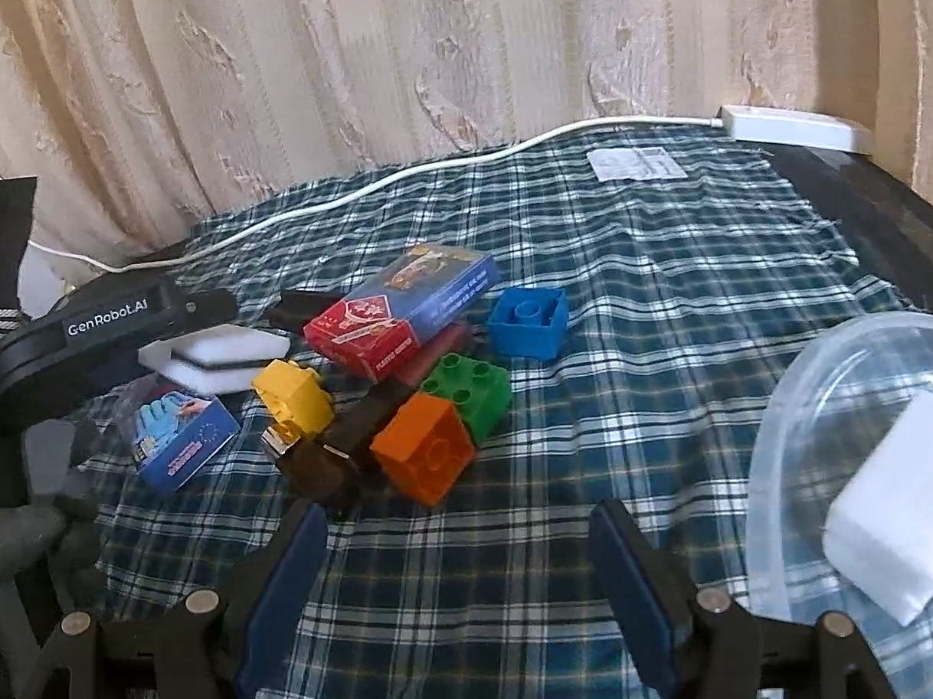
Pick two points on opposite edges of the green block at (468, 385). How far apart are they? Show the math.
Actual size ≈ 3.8 cm
Opposite edges: (441, 359), (502, 418)
Size in the image = √((502 - 441)² + (418 - 359)²) = 85 px
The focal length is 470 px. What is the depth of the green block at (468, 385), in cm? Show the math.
Distance from the camera = focal length × actual size / size in the image = 470 × 3.8 / 85 = 21.0 cm
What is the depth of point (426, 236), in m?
0.344
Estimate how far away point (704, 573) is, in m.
0.135
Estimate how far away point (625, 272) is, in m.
0.250
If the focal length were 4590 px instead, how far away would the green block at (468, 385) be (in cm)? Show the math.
Distance from the camera = focal length × actual size / size in the image = 4590 × 3.8 / 85 = 205.2 cm
